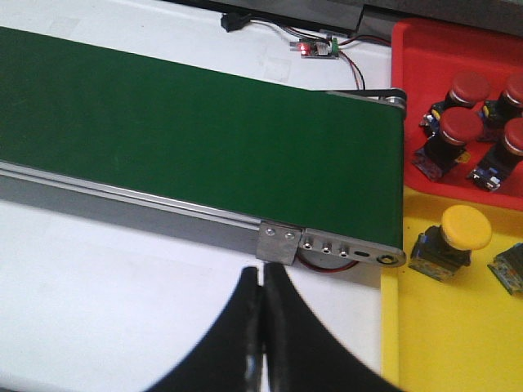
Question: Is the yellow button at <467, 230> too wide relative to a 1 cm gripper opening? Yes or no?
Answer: Yes.

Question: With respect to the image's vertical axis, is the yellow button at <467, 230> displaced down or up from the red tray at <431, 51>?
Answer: Down.

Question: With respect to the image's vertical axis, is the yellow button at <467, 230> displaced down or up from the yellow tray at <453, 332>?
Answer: Up.

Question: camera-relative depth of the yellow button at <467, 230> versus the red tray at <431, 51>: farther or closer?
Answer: Closer.

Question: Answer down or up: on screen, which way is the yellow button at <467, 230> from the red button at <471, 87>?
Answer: Down.

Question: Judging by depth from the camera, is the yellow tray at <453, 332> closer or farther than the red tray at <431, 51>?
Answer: Closer.

